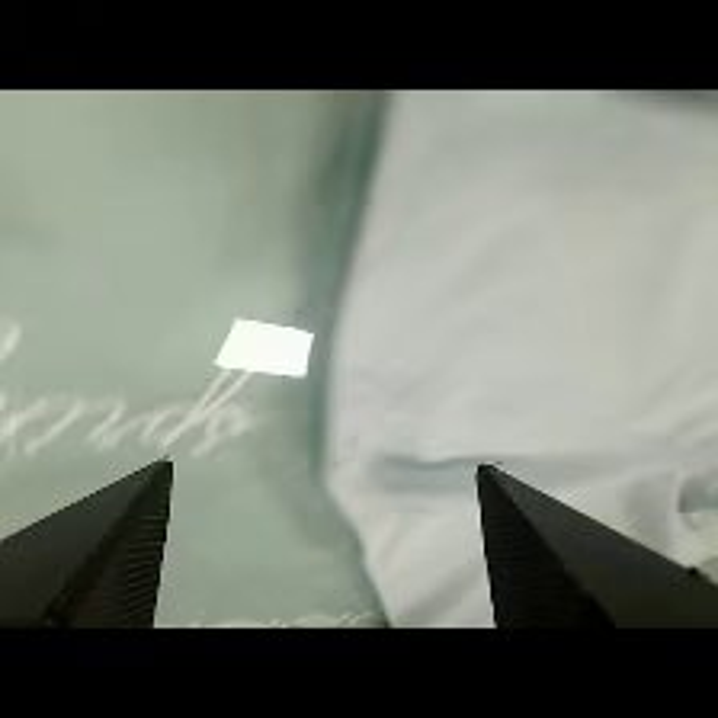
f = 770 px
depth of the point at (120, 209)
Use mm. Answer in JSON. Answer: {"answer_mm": 181}
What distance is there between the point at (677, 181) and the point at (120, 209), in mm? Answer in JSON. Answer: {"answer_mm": 170}
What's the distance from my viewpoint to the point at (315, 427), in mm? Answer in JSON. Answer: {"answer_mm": 254}
